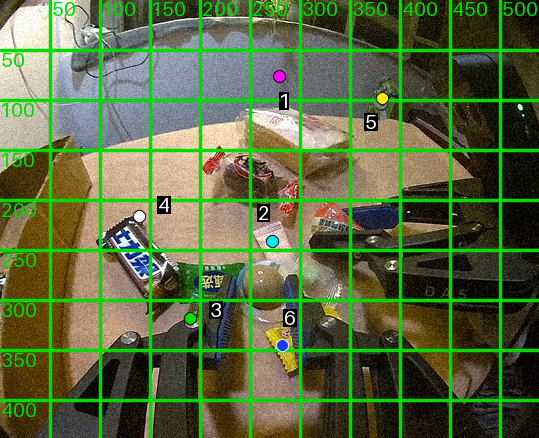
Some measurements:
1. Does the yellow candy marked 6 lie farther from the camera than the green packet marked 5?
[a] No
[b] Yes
[a]
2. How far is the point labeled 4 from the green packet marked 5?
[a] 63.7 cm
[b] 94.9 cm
[b]
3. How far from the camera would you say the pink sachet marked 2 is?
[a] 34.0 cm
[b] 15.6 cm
[b]
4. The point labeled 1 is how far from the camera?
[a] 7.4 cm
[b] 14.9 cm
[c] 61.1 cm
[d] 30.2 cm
[c]
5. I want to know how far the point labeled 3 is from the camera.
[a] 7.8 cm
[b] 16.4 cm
[a]
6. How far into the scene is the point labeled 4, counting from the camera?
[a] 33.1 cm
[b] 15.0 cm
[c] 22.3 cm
[b]
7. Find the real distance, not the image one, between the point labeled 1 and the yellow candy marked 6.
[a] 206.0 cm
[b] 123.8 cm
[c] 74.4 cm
[c]
